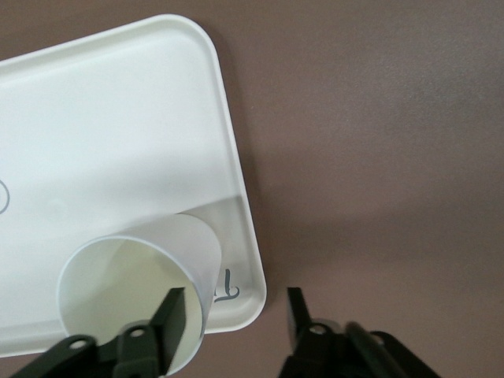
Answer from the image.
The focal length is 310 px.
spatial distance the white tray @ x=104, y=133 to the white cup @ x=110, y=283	10.5 centimetres
